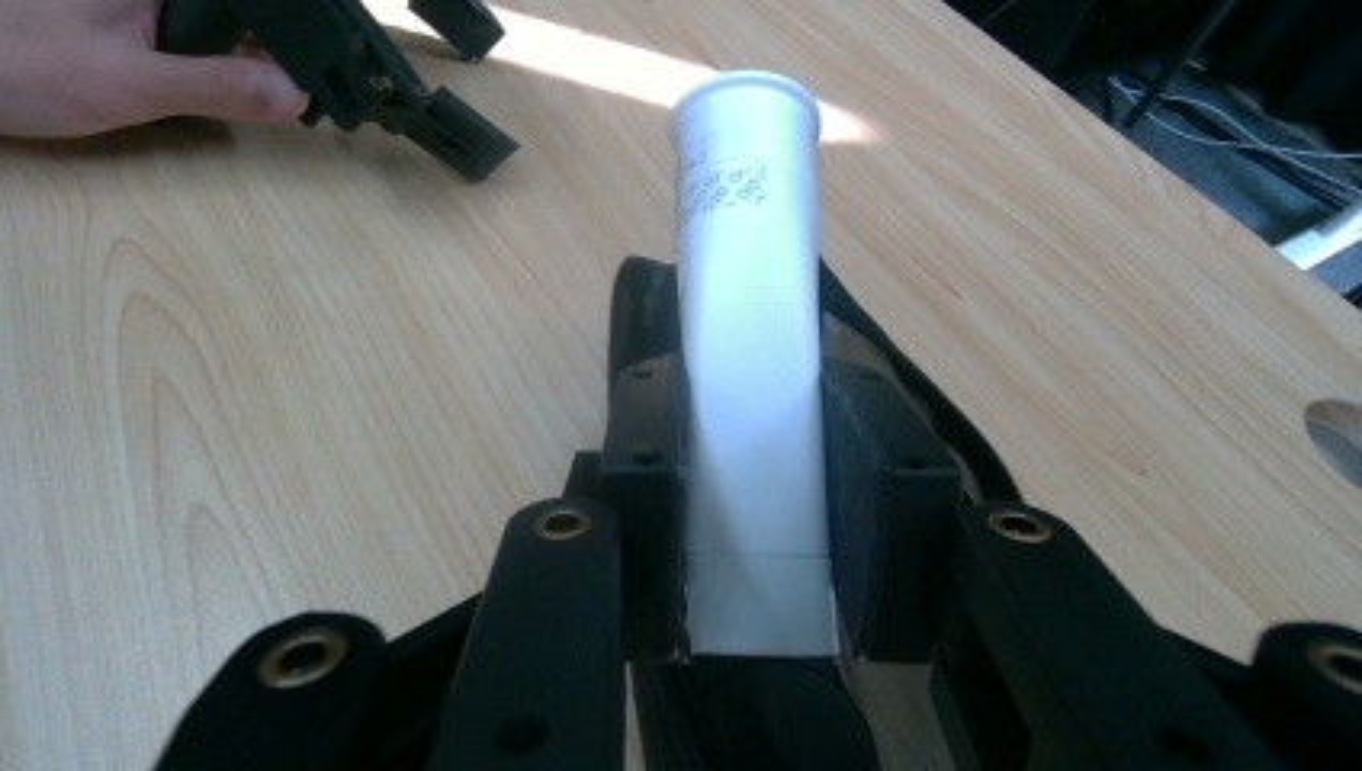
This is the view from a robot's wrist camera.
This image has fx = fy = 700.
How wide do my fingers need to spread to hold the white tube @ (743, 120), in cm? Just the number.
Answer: 2.0
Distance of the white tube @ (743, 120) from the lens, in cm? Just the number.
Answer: 12.3
